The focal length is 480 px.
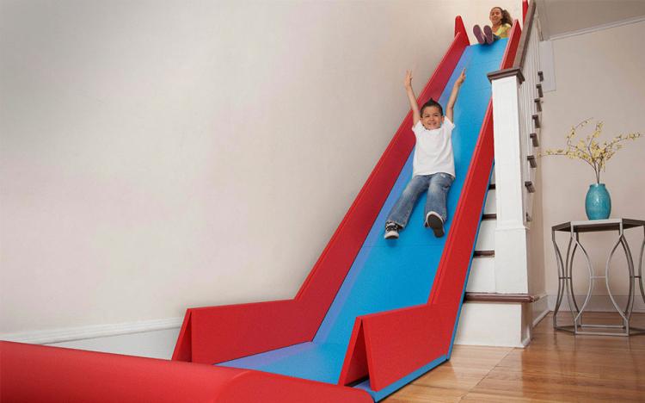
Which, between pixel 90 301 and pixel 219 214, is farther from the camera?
pixel 219 214

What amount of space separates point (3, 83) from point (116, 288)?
2.25 feet

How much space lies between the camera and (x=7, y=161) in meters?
1.32

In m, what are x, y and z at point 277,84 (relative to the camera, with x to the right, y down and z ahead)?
(-0.23, -0.58, 2.41)

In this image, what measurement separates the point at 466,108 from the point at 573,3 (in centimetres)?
155

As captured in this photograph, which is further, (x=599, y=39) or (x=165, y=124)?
(x=599, y=39)

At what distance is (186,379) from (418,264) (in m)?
1.75

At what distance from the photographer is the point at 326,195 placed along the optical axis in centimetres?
269

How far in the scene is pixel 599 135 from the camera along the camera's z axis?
4.11 metres

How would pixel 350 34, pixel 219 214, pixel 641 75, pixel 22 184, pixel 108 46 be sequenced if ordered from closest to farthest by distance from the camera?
pixel 22 184, pixel 108 46, pixel 219 214, pixel 350 34, pixel 641 75

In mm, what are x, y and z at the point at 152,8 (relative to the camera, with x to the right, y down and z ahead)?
(-634, -720, 1801)

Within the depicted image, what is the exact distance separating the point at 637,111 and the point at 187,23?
3804mm

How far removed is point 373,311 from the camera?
2.19 m

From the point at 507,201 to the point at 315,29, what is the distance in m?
1.44

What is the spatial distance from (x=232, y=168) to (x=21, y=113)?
0.87 metres

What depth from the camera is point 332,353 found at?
1899 millimetres

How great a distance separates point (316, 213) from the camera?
8.50 feet

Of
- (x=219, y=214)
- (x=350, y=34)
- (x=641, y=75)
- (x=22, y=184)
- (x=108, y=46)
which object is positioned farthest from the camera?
(x=641, y=75)

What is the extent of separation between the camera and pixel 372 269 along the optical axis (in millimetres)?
2480

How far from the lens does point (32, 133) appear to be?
4.55 feet

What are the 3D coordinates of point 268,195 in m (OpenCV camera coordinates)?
(-0.25, -0.03, 2.28)

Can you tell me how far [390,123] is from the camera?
142 inches

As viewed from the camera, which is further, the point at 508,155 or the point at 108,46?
the point at 508,155
